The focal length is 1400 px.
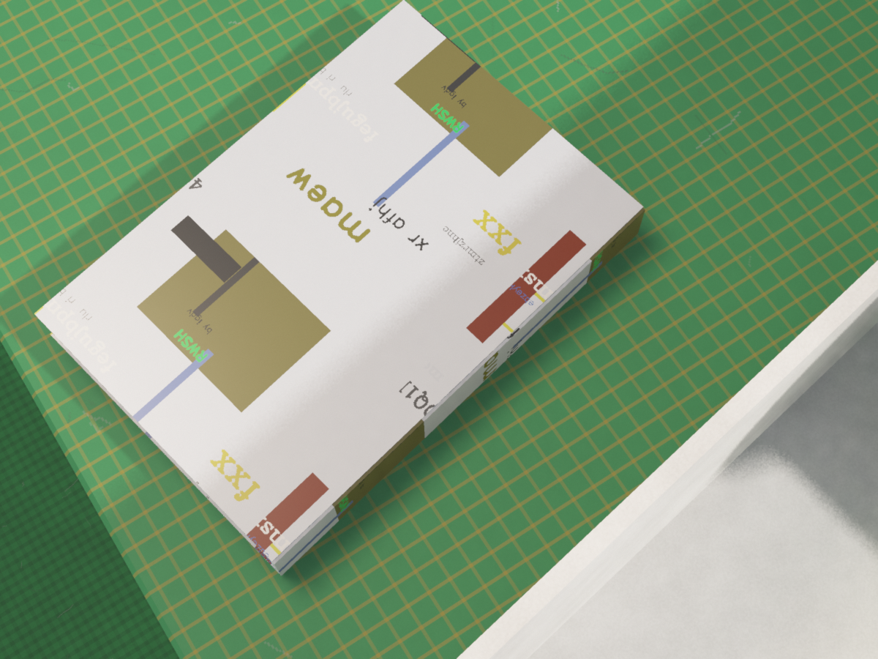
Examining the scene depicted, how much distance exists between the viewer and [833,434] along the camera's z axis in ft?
1.589

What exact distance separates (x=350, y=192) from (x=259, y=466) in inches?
4.10

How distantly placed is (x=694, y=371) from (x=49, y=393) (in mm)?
229

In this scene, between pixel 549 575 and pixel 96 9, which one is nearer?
pixel 549 575

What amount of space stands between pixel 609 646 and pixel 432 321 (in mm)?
124

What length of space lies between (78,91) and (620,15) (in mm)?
212

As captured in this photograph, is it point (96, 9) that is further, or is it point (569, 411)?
point (96, 9)

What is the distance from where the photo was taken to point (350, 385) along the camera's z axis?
0.472m

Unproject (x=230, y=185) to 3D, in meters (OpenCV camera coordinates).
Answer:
(-0.074, -0.051, 0.499)

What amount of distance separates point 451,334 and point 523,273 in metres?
0.034

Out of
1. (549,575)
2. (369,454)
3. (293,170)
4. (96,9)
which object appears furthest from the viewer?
(96,9)

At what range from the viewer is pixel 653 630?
0.461 metres

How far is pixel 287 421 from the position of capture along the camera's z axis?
1.536 feet

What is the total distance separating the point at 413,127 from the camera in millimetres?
506

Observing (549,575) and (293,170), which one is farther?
(293,170)

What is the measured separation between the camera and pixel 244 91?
0.536 m

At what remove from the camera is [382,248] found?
490 mm

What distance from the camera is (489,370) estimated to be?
488mm

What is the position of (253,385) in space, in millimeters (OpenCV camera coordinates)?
(-63, 19, 473)

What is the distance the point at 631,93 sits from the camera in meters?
0.535

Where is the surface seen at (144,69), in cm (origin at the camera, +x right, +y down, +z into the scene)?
(-11.4, -10.0, 54.0)

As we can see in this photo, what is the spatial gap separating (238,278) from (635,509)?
0.188m

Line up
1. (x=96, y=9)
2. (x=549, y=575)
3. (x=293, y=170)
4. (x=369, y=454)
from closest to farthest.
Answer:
(x=549, y=575) → (x=369, y=454) → (x=293, y=170) → (x=96, y=9)
